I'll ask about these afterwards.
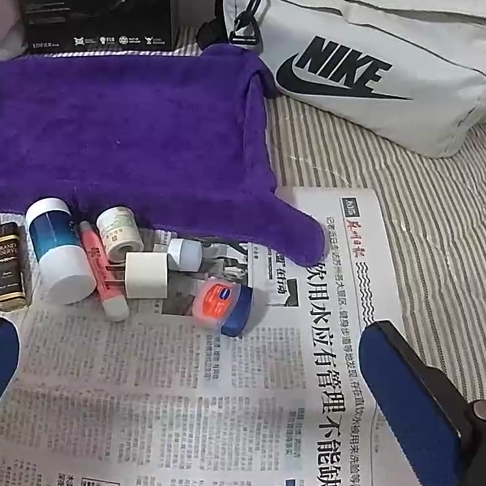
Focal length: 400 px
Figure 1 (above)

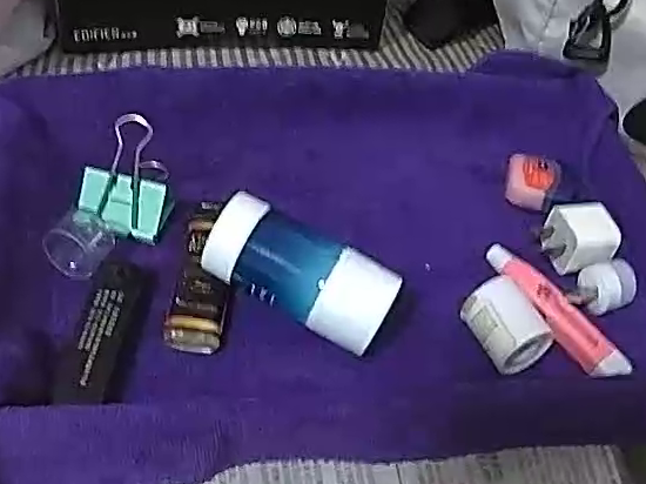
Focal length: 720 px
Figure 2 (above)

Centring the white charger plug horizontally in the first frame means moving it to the right.
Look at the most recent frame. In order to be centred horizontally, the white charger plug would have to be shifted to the left.
